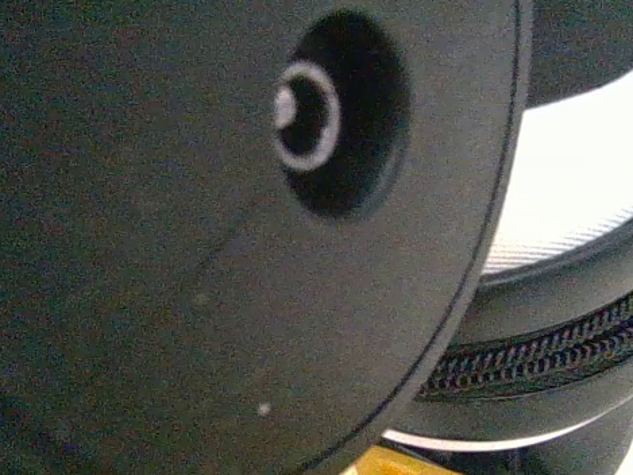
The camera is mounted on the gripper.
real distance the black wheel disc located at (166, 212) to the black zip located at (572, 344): 3.1 in
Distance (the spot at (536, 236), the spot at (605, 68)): 1.1 in
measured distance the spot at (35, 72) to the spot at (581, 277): 3.2 in
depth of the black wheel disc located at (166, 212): 1.6 in
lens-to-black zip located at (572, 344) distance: 3.7 in
